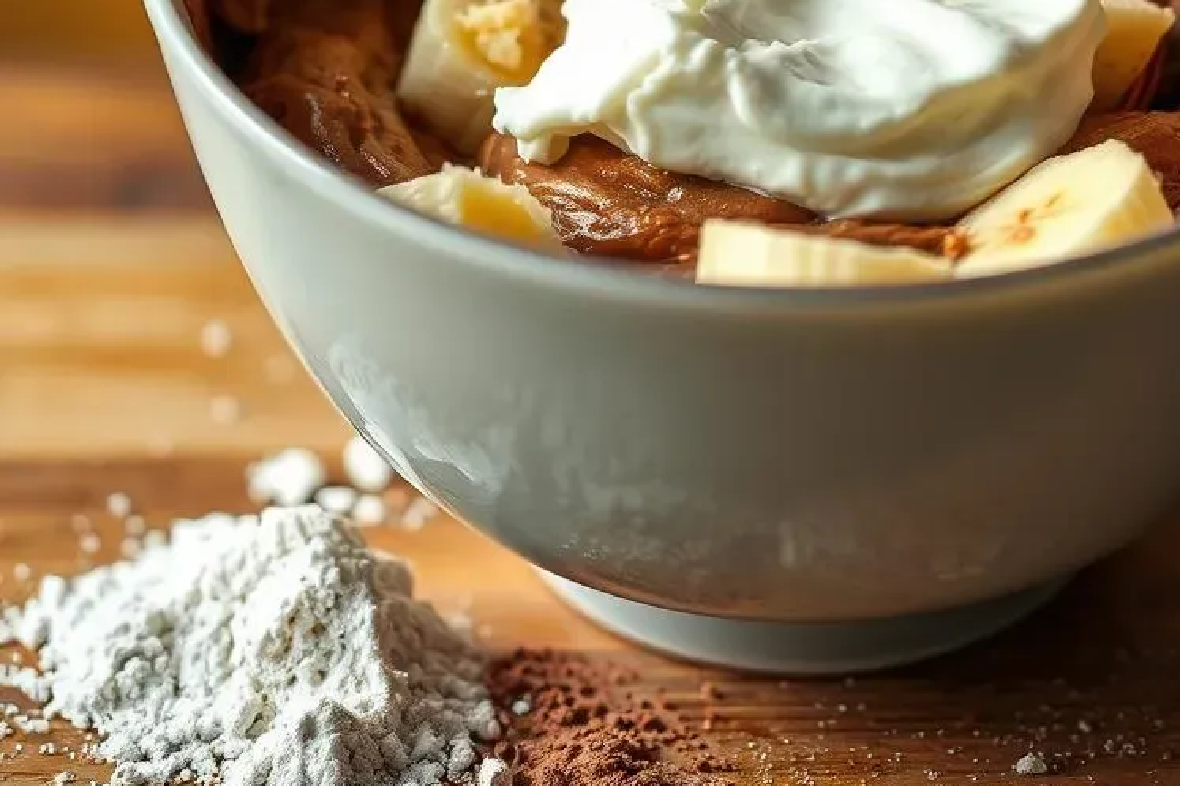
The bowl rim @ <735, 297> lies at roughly thirty-five centimetres from the camera.
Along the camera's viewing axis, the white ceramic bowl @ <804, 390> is thirty-six centimetres out.
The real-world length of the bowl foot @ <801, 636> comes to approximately six centimetres.
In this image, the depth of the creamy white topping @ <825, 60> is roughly forty-one centimetres.
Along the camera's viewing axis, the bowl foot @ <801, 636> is forty-two centimetres out.
